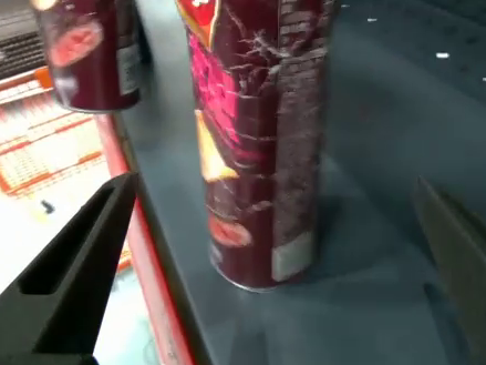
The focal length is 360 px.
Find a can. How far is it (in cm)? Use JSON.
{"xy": [89, 26], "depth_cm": 24.1}
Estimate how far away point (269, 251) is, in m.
0.189
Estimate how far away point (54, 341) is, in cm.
7.1
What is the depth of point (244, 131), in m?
0.142
